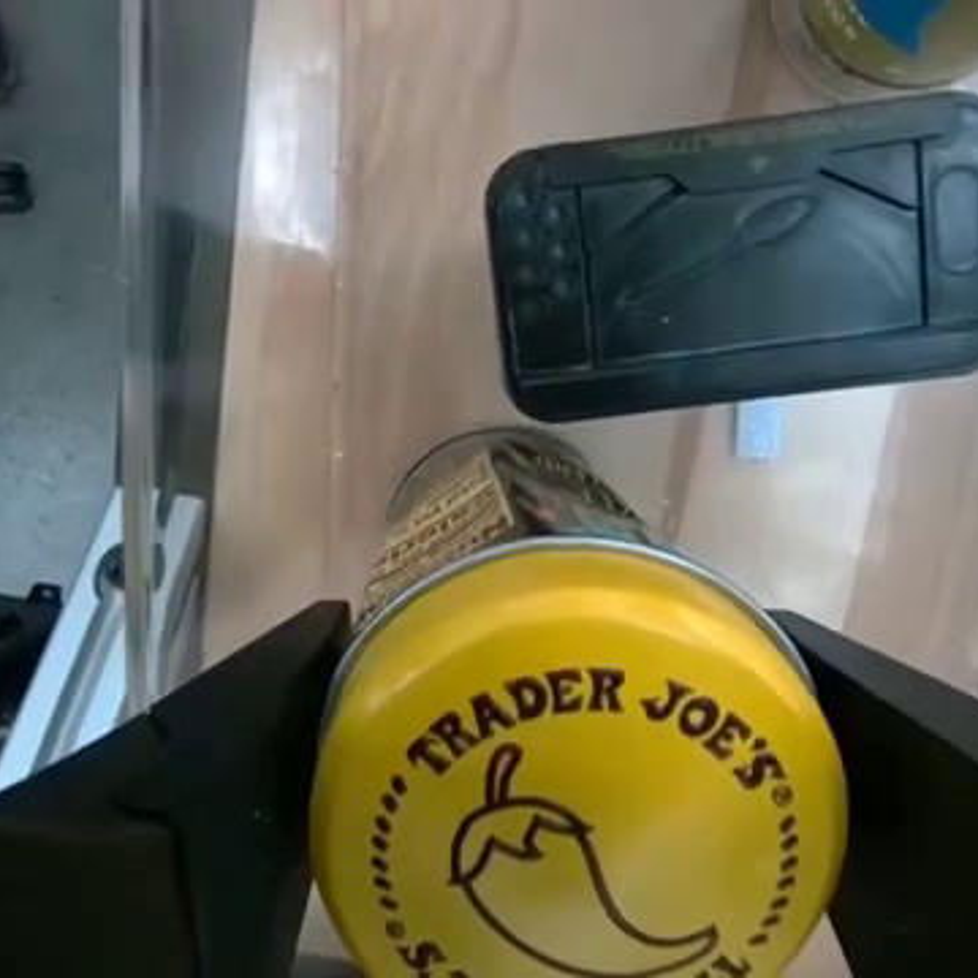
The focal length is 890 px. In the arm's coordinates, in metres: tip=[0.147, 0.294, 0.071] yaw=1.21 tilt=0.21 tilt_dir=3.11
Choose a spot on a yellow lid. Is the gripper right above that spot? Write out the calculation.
Yellow lid: at (580, 791)
Where the gripper would land: (559, 643)
Offset right in the picture ≈ 0.001 m
Offset up in the picture ≈ 0.000 m
Picture right, in the arm's axes = (cos(yaw), sin(yaw)) = (cos(1.21), sin(1.21)) = (0.353, 0.936)
Picture up, in the arm's axes = (-sin(yaw), cos(yaw)) = (-0.936, 0.353)
Move = offset right * picture right + offset up * picture up = 0.001 * (0.353, 0.936) + 0.000 * (-0.936, 0.353) = (0.000, 0.001) m
Target = tip + move = (0.147, 0.294) + (0.000, 0.001) = (0.147, 0.295) m
Distance to move = sqrt(0.000^2 + 0.001^2) = 0.001 m
Lined up (within 0.02 m)? 0.001 < 0.02, so yes
